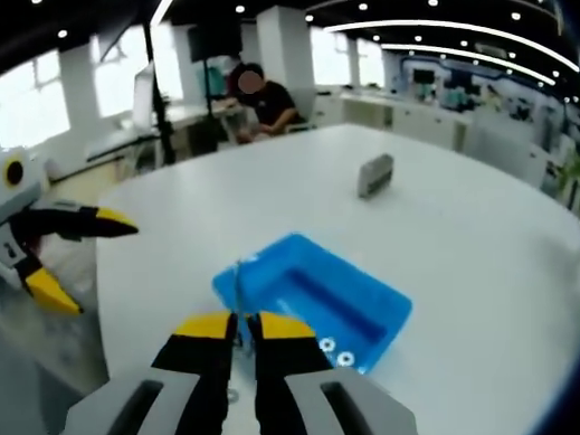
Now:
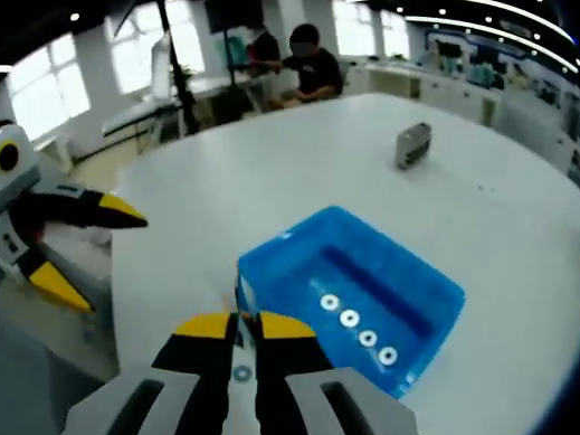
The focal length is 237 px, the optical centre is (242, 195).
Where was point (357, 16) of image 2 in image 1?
[334, 45]
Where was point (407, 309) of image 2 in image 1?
[363, 319]
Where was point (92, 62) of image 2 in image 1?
[75, 81]
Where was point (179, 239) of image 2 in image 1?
[158, 262]
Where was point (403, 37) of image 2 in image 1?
[379, 65]
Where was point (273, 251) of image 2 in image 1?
[242, 272]
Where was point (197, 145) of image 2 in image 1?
[174, 174]
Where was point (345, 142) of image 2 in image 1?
[313, 174]
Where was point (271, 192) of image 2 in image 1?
[241, 221]
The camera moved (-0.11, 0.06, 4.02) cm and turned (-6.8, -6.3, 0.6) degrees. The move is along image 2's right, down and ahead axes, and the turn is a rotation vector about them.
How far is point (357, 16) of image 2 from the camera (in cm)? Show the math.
In image 1: (334, 45)
Lens distortion: too large to triangulate
Estimated depth ≈ 368.1 cm
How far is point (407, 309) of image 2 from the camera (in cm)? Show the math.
In image 1: (363, 319)
Lens distortion: too large to triangulate
Estimated depth ≈ 16.2 cm
